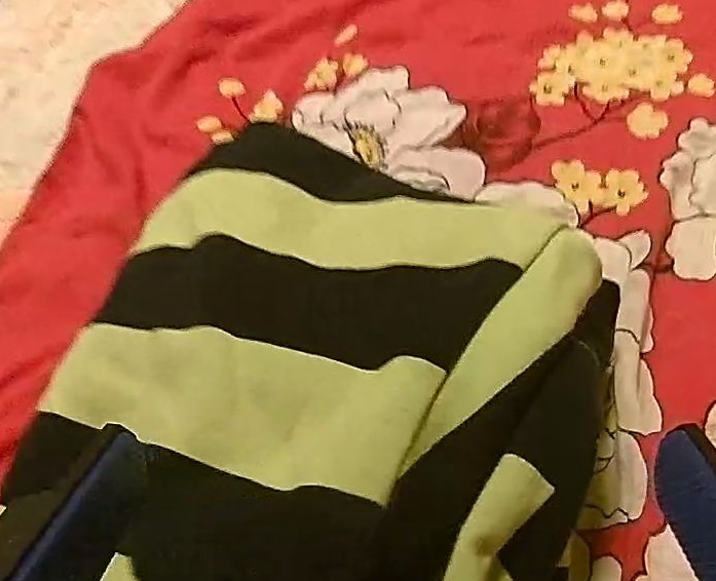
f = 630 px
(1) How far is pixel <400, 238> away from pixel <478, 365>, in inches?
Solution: 2.6 in
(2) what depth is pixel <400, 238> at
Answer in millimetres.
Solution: 213 mm
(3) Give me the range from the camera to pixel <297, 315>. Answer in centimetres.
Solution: 19.6 cm
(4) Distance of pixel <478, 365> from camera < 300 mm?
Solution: yes
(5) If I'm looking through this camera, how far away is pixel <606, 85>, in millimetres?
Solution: 304 mm
